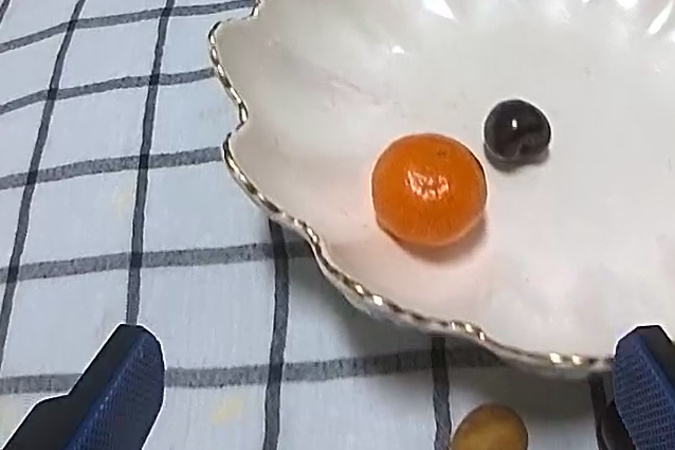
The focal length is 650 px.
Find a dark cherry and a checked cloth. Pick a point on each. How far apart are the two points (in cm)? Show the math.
Dark cherry: at (515, 132), depth ≈ 26.6 cm
Checked cloth: at (57, 127), depth ≈ 30.1 cm
Offset across the image ≈ 22.3 cm
Depth offset = 30.1 − 26.6 = 3.5 cm
Total distance = √(offset across the image² + depth offset²) = √(22.3² + 3.5²) = 22.6 cm
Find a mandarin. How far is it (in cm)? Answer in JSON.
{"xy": [430, 190], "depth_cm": 23.2}
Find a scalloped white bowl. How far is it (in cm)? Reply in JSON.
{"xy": [661, 30], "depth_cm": 31.9}
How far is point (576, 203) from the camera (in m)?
0.268
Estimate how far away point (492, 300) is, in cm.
23.7
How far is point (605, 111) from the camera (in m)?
0.298
